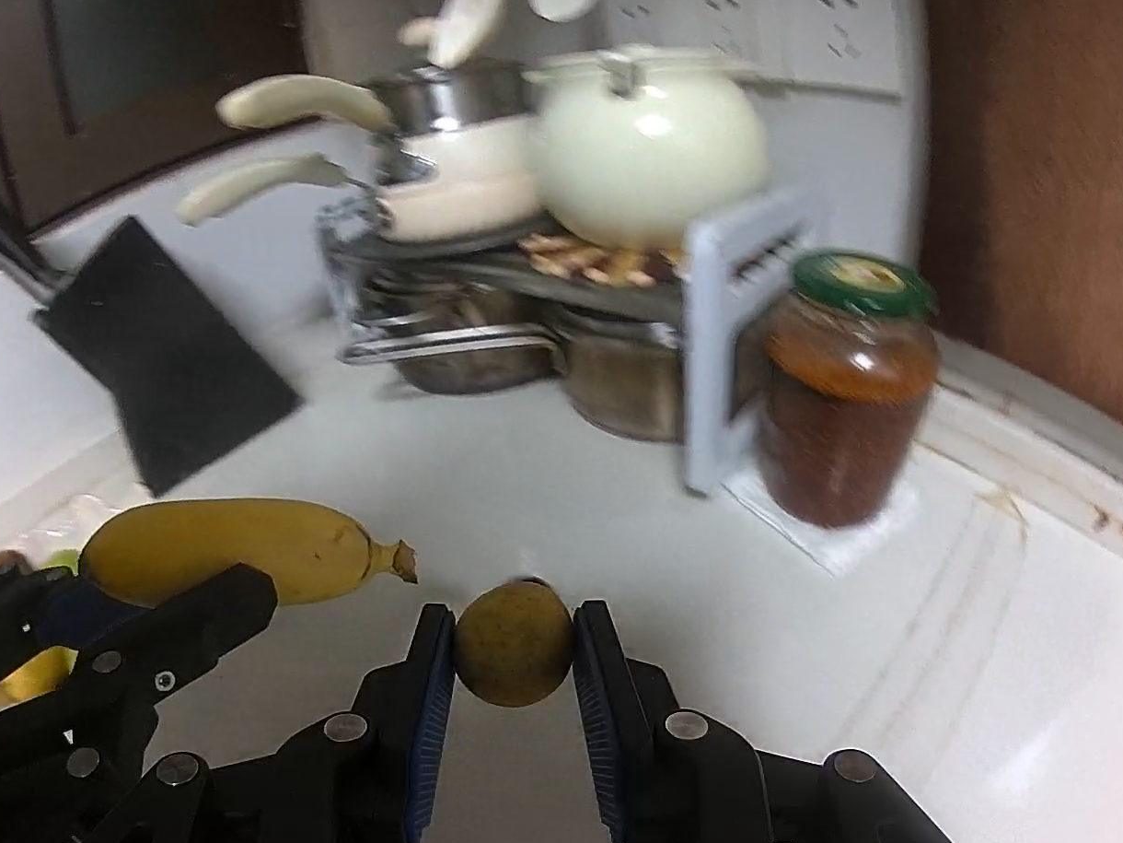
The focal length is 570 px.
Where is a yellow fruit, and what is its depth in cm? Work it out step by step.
Pixel: (515, 636)
Edge pixels: (514, 580), (514, 706)
Size in pixels = 706 − 580 = 126 px
True size ≈ 2.6 cm
Distance = focal length × true size / size in pixels = 570 × 2.6 / 126 = 11.8 cm
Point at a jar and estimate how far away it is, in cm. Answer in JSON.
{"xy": [853, 353], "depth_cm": 23.5}
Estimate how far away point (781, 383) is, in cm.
27.3
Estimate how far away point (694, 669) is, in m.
0.25
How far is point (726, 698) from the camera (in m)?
0.23
